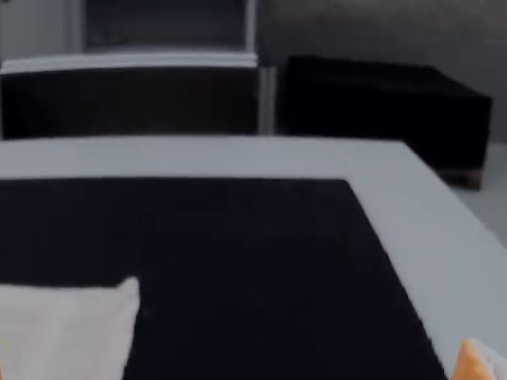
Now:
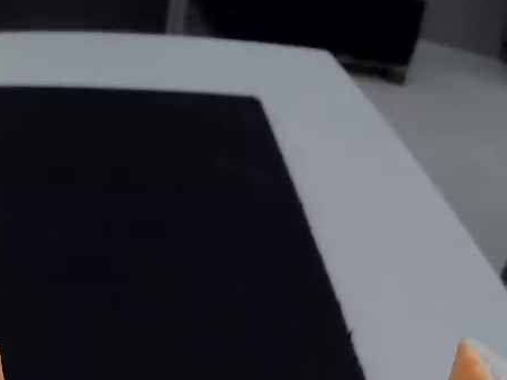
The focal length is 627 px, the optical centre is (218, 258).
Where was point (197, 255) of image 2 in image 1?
[308, 285]
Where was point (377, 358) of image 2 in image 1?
[454, 349]
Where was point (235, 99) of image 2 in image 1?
[327, 181]
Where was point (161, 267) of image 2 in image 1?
[280, 292]
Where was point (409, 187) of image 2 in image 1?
[475, 238]
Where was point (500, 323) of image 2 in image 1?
out of view
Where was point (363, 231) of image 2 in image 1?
[439, 268]
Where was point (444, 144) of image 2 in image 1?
out of view
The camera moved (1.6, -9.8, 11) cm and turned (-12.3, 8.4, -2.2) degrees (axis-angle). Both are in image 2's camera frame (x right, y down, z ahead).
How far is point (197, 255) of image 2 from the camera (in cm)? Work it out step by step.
Match in image 1: (308, 285)
Lens distortion: small
With the camera's turn undone = (308, 285) rotated by (12.3, -8.4, 2.2) degrees = (217, 151)
Shift in y = 151 − 255 = -104 px
Pixels from centre = 151 − 258 = -107 px
Depth = (focal length × move down − pixels from centre × move ahead) / shift = (627 × (-9.8) − (-107) × 11) / (-104) = (-6144.6 − (-1177)) / (-104) = -4967.6 / (-104) = 47.8 cm
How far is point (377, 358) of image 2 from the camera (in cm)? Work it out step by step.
Match in image 1: (454, 349)
Lens distortion: too large to triangulate
Estimated depth ≈ 42.9 cm
